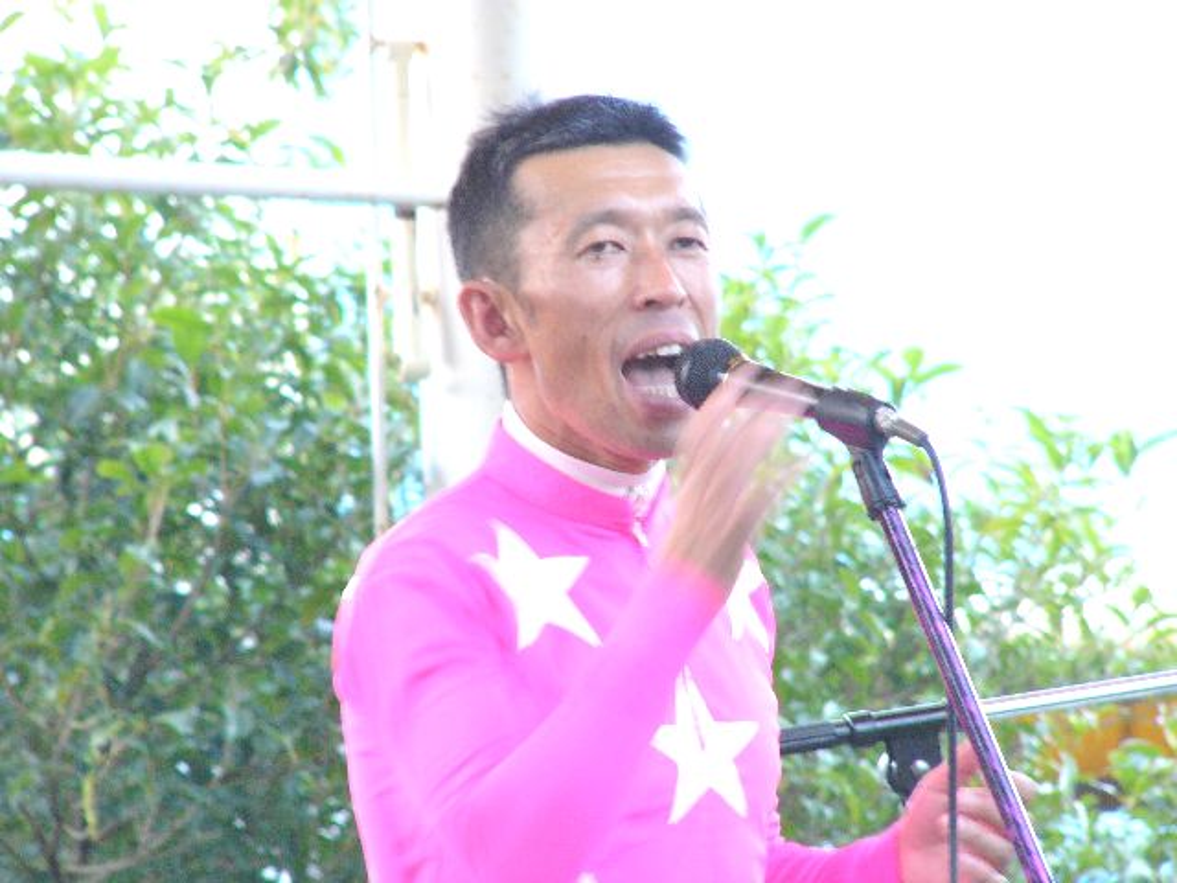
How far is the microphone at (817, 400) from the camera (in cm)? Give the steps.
Edges: (673, 371), (926, 433)
True size parallel to the image plane ≈ 17.2 cm
Size in pixels = √((926 - 673)² + (433 - 371)²) = 260 px
Focal length ≈ 13210 px
Distance = focal length · true size / size in pixels = 13210 · 17.2 / 260 = 873.9 cm
